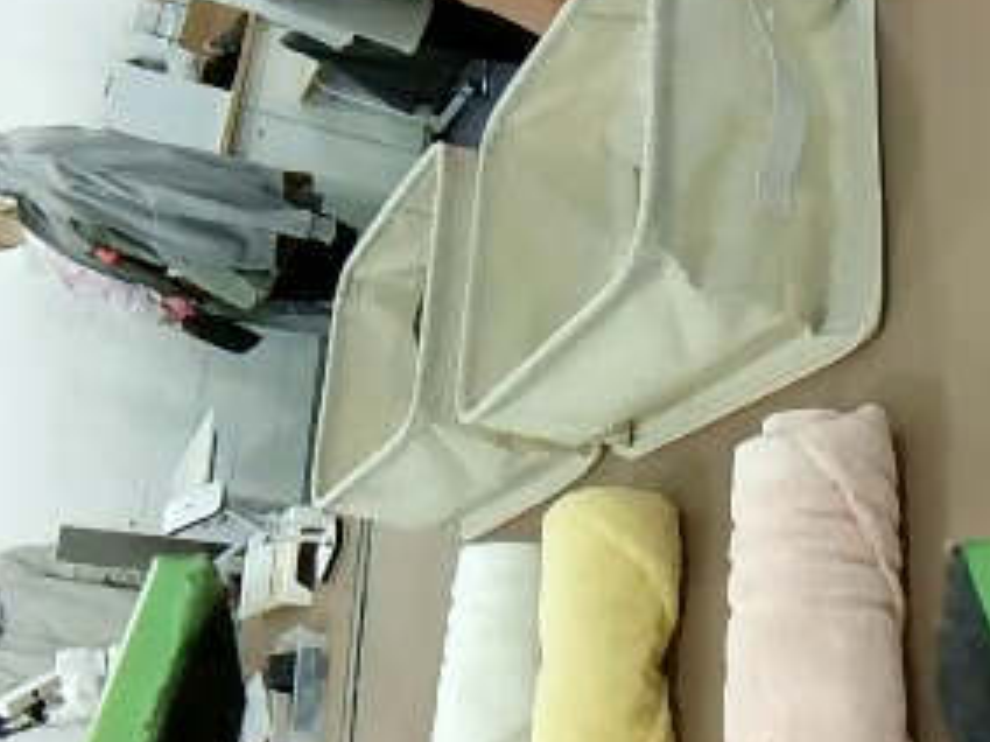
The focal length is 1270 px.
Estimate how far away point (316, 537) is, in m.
2.48
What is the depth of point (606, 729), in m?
0.64
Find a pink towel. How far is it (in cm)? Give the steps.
Position in the image: (820, 659)
Edge pixels: (725, 661), (904, 661)
Apparent size = 904 − 725 = 179 px
Physical size ≈ 7.5 cm
Depth = focal length × physical size ÷ apparent size = 1270 × 7.5 ÷ 179 = 53.2 cm
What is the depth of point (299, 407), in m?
5.04
